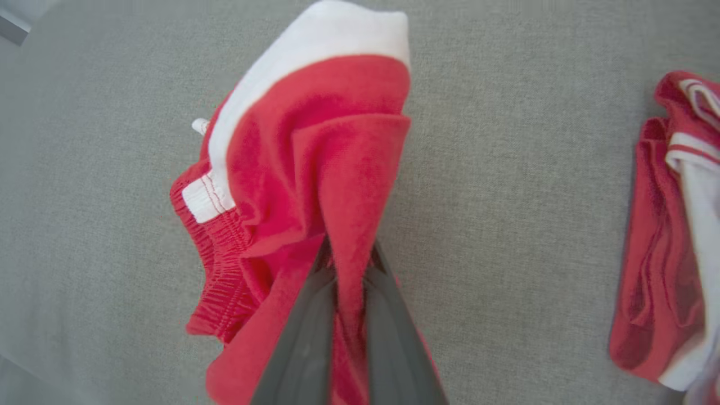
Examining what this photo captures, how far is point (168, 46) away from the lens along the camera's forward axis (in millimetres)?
250

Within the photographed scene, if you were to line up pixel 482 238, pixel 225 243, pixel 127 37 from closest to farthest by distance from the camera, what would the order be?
1. pixel 225 243
2. pixel 482 238
3. pixel 127 37

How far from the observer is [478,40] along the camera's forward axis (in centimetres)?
18.6

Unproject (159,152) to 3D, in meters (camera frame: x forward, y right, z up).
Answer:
(0.221, -0.161, 0.039)

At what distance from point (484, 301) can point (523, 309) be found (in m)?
0.020

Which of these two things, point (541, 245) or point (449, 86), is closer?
point (541, 245)

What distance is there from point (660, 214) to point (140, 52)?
1.360 feet

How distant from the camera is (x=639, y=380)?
0.132 m

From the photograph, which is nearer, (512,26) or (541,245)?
(541,245)

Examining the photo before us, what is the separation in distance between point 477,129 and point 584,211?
0.075m

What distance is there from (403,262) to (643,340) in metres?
0.121

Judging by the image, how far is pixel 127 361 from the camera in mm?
207

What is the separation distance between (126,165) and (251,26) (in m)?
0.158

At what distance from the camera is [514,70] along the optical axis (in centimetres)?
17.5

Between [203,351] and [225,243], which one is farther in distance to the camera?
[203,351]

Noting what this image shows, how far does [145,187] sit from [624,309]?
1.065 feet

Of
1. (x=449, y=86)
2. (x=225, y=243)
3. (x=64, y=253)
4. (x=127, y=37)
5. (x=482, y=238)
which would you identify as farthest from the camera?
(x=127, y=37)

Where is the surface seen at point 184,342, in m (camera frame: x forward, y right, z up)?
(0.194, -0.124, -0.102)

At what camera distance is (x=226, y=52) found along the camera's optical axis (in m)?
0.230

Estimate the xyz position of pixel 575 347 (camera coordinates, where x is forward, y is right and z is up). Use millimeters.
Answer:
(141, 115, -78)

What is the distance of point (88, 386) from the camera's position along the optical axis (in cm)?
21.7

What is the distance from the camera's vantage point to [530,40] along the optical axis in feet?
0.587

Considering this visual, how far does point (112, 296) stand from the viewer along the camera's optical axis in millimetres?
214
